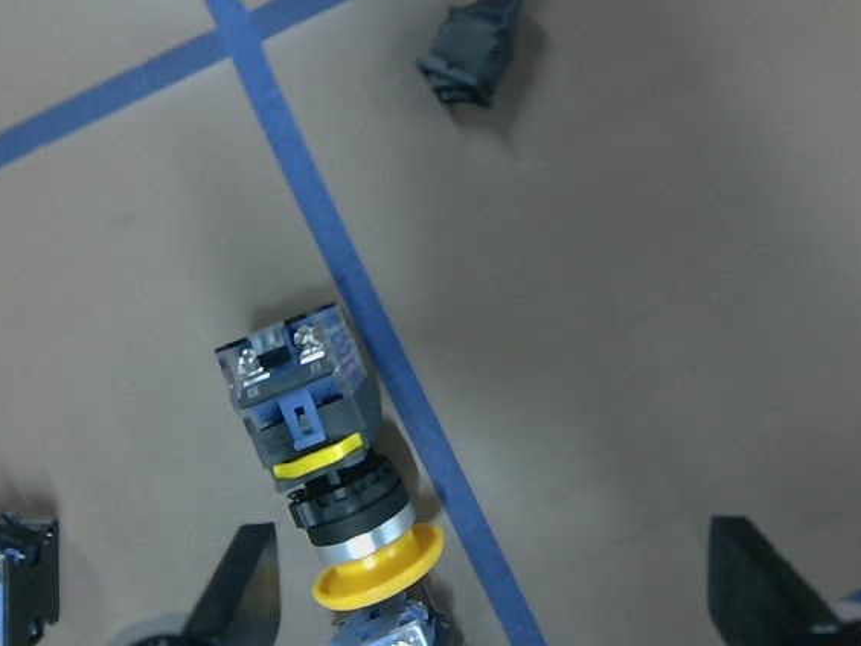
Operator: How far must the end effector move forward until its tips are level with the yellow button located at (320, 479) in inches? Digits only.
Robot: 1.3
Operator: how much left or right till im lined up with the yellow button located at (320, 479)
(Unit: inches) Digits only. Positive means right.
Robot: -1.7
